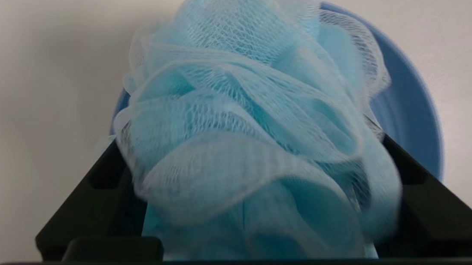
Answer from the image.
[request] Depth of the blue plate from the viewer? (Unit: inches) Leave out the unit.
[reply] 6.8
